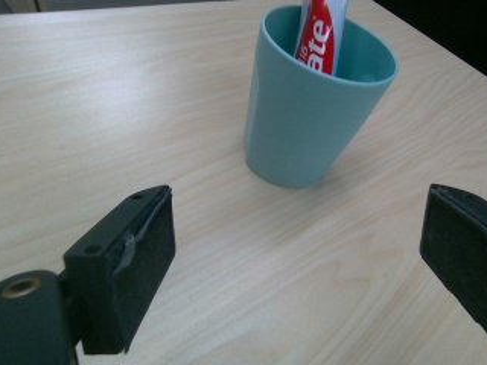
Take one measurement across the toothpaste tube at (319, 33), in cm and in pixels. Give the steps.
True span ≈ 2.3 cm
Edge pixels: (301, 30), (340, 37)
Apparent span = √((340 - 301)² + (37 - 30)²) = 40 px
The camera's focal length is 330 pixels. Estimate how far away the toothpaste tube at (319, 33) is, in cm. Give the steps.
Depth = focal length · true span / apparent span = 330 · 2.3 / 40 = 19.0 cm
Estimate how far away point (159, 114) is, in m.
0.27
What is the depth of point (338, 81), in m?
0.17
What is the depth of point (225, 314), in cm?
18.1
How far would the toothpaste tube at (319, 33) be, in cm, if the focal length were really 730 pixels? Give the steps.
Depth = focal length · true span / apparent span = 730 · 2.3 / 40 = 42.0 cm
